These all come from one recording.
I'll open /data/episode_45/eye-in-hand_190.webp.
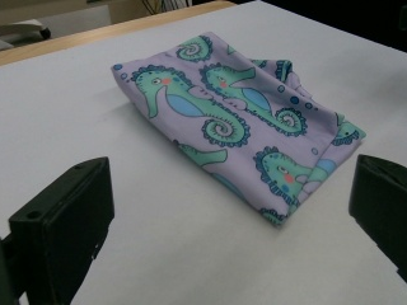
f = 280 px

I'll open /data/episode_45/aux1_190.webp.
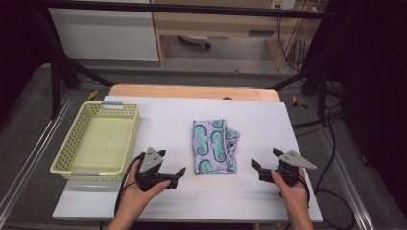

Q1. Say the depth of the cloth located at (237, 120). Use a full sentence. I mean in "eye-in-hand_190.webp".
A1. In camera coordinates, the cloth located at (237, 120) has a depth of 9.4in.

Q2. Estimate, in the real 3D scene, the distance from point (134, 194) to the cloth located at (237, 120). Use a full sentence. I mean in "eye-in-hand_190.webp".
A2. Measured point to point, point (134, 194) and the cloth located at (237, 120) are 4.2in apart.

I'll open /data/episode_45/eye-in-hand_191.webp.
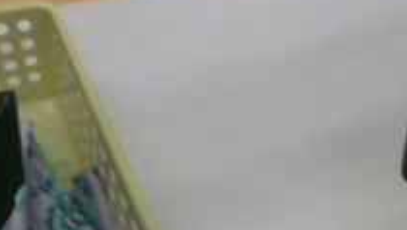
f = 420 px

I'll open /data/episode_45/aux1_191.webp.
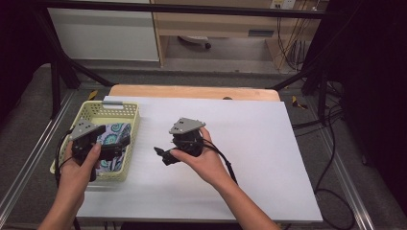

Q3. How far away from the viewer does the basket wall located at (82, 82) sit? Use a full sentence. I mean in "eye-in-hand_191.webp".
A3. The camera is separated from the basket wall located at (82, 82) by 9.0in.

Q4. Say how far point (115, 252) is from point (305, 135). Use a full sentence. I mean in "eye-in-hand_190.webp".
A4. Going straight from point (115, 252) to point (305, 135) covers 7.2in.

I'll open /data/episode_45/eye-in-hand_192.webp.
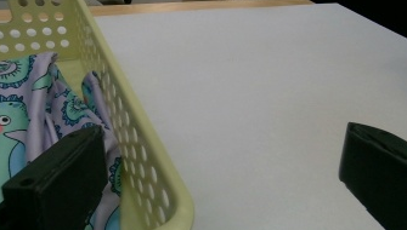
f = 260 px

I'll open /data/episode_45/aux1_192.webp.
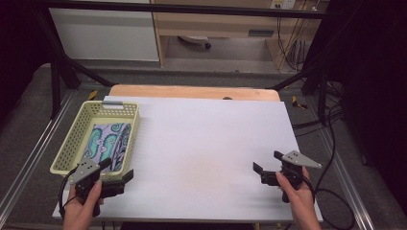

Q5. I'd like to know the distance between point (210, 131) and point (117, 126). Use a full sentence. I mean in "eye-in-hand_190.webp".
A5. Point (210, 131) and point (117, 126) are 3.9in apart.

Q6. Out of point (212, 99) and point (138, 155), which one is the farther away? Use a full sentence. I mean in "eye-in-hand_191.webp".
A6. Checking point (212, 99) against point (138, 155), the farther from the camera turns out to be point (212, 99).

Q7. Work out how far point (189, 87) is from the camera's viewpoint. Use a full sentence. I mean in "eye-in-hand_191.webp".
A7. The distance from the camera to point (189, 87) comes out to 13.9in.

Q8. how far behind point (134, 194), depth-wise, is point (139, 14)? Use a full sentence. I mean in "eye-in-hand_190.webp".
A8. Along the optical axis, point (139, 14) is offset behind point (134, 194) by 55.2in.

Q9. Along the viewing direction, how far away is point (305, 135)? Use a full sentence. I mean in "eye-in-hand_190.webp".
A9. The image puts point (305, 135) at a depth of 9.8in.

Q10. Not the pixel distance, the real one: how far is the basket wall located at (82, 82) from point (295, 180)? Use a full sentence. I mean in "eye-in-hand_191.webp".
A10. The direct distance between the basket wall located at (82, 82) and point (295, 180) works out to 6.5in.

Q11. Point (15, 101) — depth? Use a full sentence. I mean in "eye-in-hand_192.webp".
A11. The camera depth at point (15, 101) is 8.0in.

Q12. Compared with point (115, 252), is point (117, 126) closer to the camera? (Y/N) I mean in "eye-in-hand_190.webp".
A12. N

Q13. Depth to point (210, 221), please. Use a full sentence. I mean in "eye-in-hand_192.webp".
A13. The estimated depth of point (210, 221) from the camera is 7.6in.

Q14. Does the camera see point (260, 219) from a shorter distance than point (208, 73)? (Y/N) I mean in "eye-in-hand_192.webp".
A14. Y

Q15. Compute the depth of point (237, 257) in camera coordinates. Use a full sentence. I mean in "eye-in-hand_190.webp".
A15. Point (237, 257) is at a depth of 7.0in.

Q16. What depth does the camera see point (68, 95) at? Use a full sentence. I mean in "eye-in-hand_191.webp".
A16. Along the camera's viewing axis, point (68, 95) is 10.6in out.

